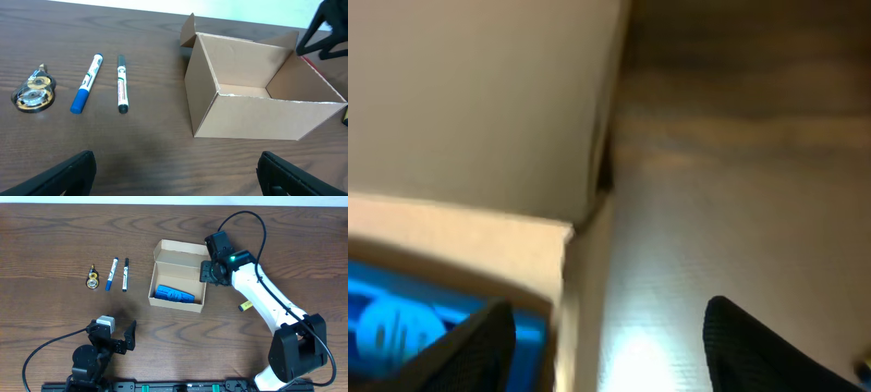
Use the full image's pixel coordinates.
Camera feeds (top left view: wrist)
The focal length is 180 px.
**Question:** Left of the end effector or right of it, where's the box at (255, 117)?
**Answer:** That's right.

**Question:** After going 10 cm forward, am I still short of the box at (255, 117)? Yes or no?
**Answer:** Yes

